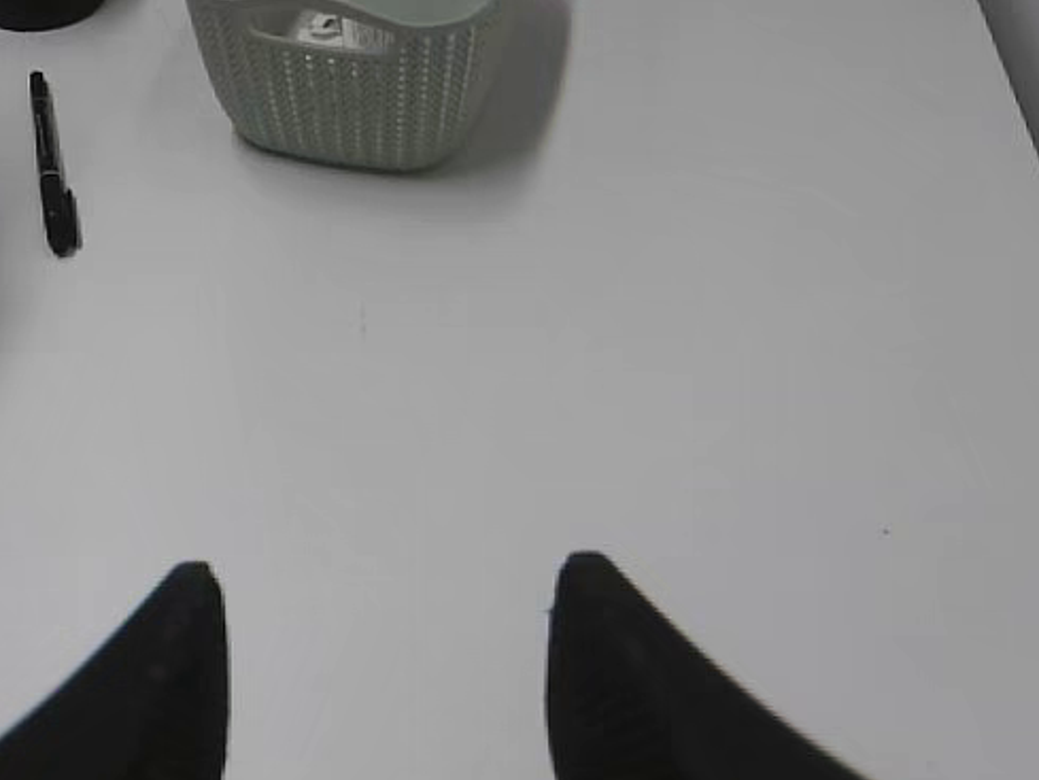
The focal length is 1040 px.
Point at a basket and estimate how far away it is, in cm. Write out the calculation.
Location: (360, 62)
Endpoints: (202, 59), (500, 59)
Apparent size = 500 - 202 = 298 px
Actual size ≈ 13.9 cm
Distance = focal length * actual size / apparent size = 1040 * 13.9 / 298 = 48.5 cm
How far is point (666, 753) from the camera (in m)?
0.081
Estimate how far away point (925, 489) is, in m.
0.401
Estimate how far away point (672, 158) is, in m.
0.524
